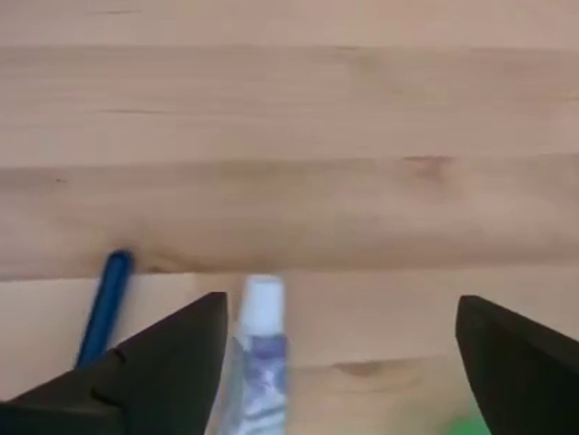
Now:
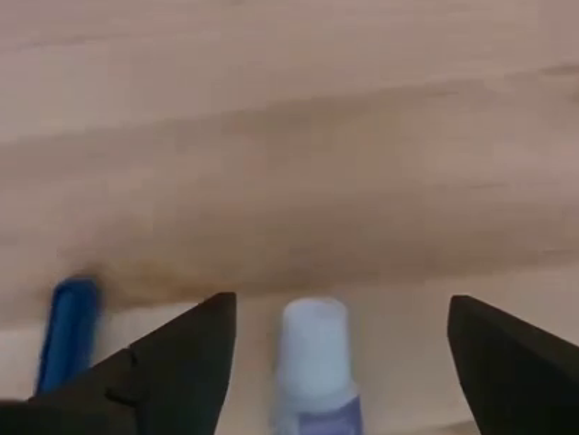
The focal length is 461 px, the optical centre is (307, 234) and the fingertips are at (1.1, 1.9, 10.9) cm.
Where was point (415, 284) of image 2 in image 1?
[324, 271]
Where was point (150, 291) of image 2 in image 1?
[165, 263]
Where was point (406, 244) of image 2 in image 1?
[320, 248]
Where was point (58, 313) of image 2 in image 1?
[110, 270]
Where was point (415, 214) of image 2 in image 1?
[326, 231]
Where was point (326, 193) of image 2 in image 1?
[275, 213]
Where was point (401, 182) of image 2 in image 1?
[319, 212]
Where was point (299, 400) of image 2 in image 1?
[251, 328]
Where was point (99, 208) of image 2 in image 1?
[139, 210]
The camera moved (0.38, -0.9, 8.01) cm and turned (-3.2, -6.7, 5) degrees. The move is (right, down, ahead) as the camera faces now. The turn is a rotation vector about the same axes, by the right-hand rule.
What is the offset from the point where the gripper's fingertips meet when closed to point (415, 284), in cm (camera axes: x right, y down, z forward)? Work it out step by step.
Same point in image 1: (324, 271)
Lens distortion: small
Corrected for the turn = (324, 271) rotated by (3.2, 6.7, -5) degrees = (380, 241)
Parallax in y = 241 - 284 = -43 px
Pixels from centre = 241 - 234 = 7 px
Depth = (focal length * move down - pixels from centre * move ahead) / parallax = (461 * (-0.9) - 7 * 8.01) / (-43) = (-414.9 - 56.07) / (-43) = -470.97 / (-43) = 11.0 cm
Right of the camera = (x - centre x) * depth / focal length = (415 - 307) * 11.0 / 461 = 2.6 cm
Down from the camera = (y - centre y) * depth / focal length = (284 - 234) * 11.0 / 461 = 1.2 cm
From the fingertips = (right, down, depth) - fingertips = (2.6, 1.2, 11.0) - (1.1, 1.9, 10.9) = (1.5, -0.7, 0.1) cm
Between the fingers? yes
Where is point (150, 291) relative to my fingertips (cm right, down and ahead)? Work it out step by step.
Same point in image 1: (165, 263)
Lens distortion: small
Corrected for the turn = (165, 263) rotated by (3.2, 6.7, -5) degrees = (224, 246)
Parallax in x = 224 - 150 = 74 px
Pixels from centre = 224 - 307 = -83 px
Depth = (focal length * move right - pixels from centre * move ahead) / parallax = (461 * 0.38 - (-83) * 8.01) / 74 = (175.18 - (-664.83)) / 74 = 840.01 / 74 = 11.4 cm
Right of the camera = (x - centre x) * depth / focal length = (150 - 307) * 11.4 / 461 = -3.9 cm
Down from the camera = (y - centre y) * depth / focal length = (291 - 234) * 11.4 / 461 = 1.4 cm
From the fingertips = (right, down, depth) - fingertips = (-3.9, 1.4, 11.4) - (1.1, 1.9, 10.9) = (-5.0, -0.5, 0.5) cm
Between the fingers? maybe
